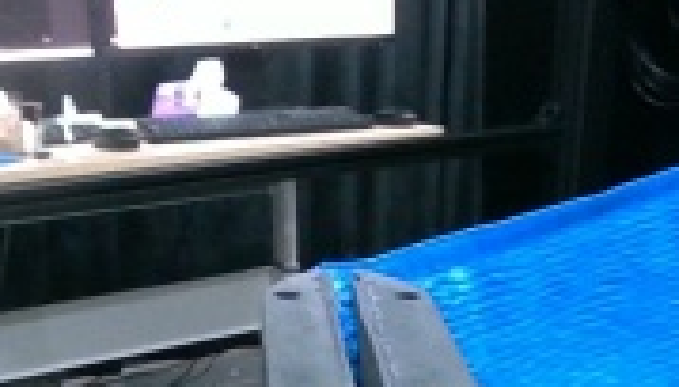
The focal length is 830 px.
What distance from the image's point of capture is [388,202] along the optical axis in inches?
103.78

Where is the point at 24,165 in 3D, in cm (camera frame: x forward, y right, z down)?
(120.6, -47.3, -4.3)

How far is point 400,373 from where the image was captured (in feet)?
0.276

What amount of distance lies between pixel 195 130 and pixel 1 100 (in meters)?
0.342

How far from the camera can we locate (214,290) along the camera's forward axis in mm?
1860

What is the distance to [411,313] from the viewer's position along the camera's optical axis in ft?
0.328

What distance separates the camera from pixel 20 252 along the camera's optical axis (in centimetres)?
193.6

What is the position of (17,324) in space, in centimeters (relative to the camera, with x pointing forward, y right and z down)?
(161.2, -66.1, 26.6)

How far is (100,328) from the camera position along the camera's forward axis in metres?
1.718

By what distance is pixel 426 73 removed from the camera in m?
2.593

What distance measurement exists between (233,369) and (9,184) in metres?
1.252

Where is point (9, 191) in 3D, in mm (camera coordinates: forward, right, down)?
(1028, -424, -3)

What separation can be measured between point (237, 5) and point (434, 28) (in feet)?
3.128

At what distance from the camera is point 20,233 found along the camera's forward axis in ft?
6.331

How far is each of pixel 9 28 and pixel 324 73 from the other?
1.044 metres

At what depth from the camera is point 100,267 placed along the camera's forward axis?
207.6 cm

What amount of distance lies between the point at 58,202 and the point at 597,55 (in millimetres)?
969
